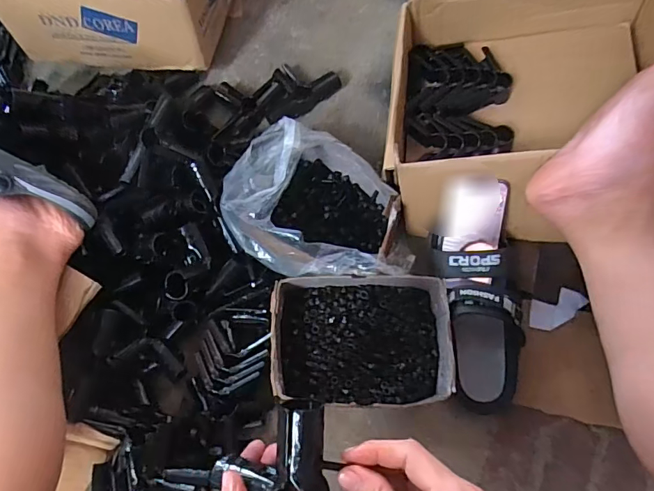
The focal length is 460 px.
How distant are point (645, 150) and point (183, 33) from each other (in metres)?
0.600

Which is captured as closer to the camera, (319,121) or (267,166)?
(267,166)

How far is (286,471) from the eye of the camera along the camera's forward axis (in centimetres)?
30.9

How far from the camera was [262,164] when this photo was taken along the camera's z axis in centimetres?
59.7

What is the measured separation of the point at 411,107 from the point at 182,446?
0.549m

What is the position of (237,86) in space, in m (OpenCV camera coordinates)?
(-0.151, -0.266, 0.767)

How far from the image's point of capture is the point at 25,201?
50.1 centimetres

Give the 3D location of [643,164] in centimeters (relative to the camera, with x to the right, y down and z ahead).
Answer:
(31.0, -7.9, 46.1)

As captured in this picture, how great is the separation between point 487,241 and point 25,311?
52.9 cm

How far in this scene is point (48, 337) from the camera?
0.482 metres

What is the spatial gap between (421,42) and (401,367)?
0.496 meters

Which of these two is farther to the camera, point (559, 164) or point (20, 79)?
point (20, 79)

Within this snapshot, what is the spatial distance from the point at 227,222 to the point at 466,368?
1.174 ft

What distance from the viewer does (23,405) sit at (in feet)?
1.415

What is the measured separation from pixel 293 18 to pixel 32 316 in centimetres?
65.1

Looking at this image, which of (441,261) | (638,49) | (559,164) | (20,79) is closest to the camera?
(559,164)

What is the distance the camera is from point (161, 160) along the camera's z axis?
0.588 m

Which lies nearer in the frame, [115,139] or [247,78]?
[115,139]

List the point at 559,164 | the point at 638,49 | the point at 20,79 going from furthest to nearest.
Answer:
the point at 20,79 → the point at 638,49 → the point at 559,164

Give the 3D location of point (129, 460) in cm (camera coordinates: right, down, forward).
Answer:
(-23.3, 25.4, 53.8)

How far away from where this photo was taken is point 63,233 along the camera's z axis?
52.1cm

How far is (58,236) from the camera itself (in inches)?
20.30

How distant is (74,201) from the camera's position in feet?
1.687
